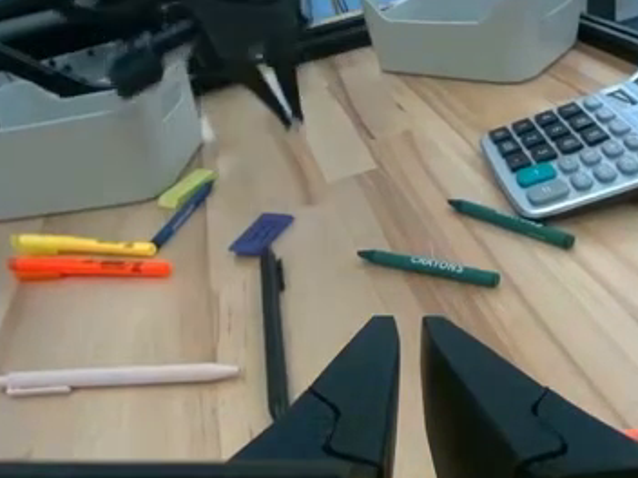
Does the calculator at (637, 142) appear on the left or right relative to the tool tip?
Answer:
Pretty sure it's right.
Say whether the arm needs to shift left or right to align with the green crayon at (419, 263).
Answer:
Hmm, right.
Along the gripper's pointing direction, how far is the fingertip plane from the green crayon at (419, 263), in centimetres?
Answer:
About 21.3 centimetres.
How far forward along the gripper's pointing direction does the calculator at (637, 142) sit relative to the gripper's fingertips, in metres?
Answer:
Close to 0.263 metres.
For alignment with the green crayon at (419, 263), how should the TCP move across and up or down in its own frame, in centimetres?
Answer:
Move 2.2 centimetres right and 7.5 centimetres down.
